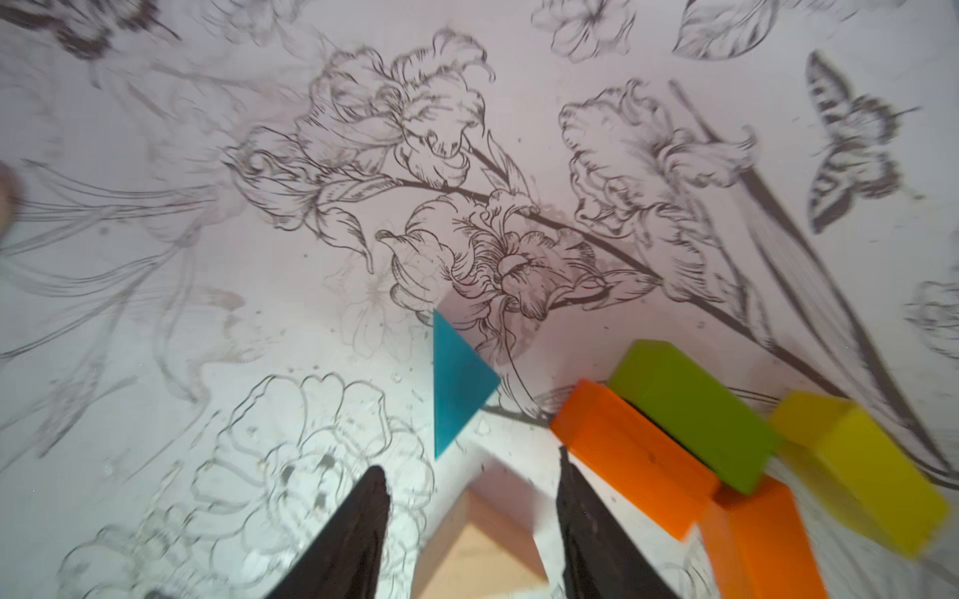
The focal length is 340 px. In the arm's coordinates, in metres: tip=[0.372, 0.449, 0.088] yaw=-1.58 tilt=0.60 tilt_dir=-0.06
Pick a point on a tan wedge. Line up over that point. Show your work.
Tan wedge: pixel (478, 550)
Spot straight below the gripper: (467, 424)
Error right in the image ≈ 0.003 m
Error up in the image ≈ -0.041 m
Image right, in the arm's axes = (cos(yaw), sin(yaw)) = (cos(-1.58), sin(-1.58)) = (-0.009, -1.000)
Image up, in the arm's axes = (-sin(yaw), cos(yaw)) = (1.000, -0.009)
Move = error right * image right + error up * image up = 0.003 * (-0.009, -1.000) + (-0.041) * (1.000, -0.009) = (-0.041, -0.003) m
Goal = tip + move = (0.372, 0.449) + (-0.041, -0.003) = (0.331, 0.446) m
Distance to move = sqrt((-0.041)^2 + (-0.003)^2) = 0.041 m
Already lined up (within 0.02 m)? 0.041 >= 0.02, so no
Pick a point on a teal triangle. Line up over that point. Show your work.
Teal triangle: pixel (459, 386)
Spot straight below the gripper: (467, 424)
Error right in the image ≈ -0.004 m
Error up in the image ≈ 0.020 m
Image right, in the arm's axes = (cos(yaw), sin(yaw)) = (cos(-1.58), sin(-1.58)) = (-0.009, -1.000)
Image up, in the arm's axes = (-sin(yaw), cos(yaw)) = (1.000, -0.009)
Move = error right * image right + error up * image up = -0.004 * (-0.009, -1.000) + 0.020 * (1.000, -0.009) = (0.020, 0.004) m
Goal = tip + move = (0.372, 0.449) + (0.020, 0.004) = (0.392, 0.453) m
Distance to move = sqrt(0.020^2 + 0.004^2) = 0.02040 m
Already lined up (within 0.02 m)? 0.02040 >= 0.02, so no
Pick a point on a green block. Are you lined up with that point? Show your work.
Green block: pixel (690, 409)
Spot straight below the gripper: (467, 424)
Error right in the image ≈ 0.097 m
Error up in the image ≈ 0.010 m
Image right, in the arm's axes = (cos(yaw), sin(yaw)) = (cos(-1.58), sin(-1.58)) = (-0.009, -1.000)
Image up, in the arm's axes = (-sin(yaw), cos(yaw)) = (1.000, -0.009)
Move = error right * image right + error up * image up = 0.097 * (-0.009, -1.000) + 0.010 * (1.000, -0.009) = (0.009, -0.097) m
Goal = tip + move = (0.372, 0.449) + (0.009, -0.097) = (0.381, 0.352) m
Distance to move = sqrt(0.009^2 + (-0.097)^2) = 0.097 m
Lined up (within 0.02 m)? 0.097 >= 0.02, so no
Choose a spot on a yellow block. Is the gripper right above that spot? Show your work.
Yellow block: pixel (862, 467)
Spot straight below the gripper: (467, 424)
Error right in the image ≈ 0.176 m
Error up in the image ≈ -0.013 m
Image right, in the arm's axes = (cos(yaw), sin(yaw)) = (cos(-1.58), sin(-1.58)) = (-0.009, -1.000)
Image up, in the arm's axes = (-sin(yaw), cos(yaw)) = (1.000, -0.009)
Move = error right * image right + error up * image up = 0.176 * (-0.009, -1.000) + (-0.013) * (1.000, -0.009) = (-0.015, -0.176) m
Goal = tip + move = (0.372, 0.449) + (-0.015, -0.176) = (0.357, 0.273) m
Distance to move = sqrt((-0.015)^2 + (-0.176)^2) = 0.177 m
Lined up (within 0.02 m)? 0.177 >= 0.02, so no
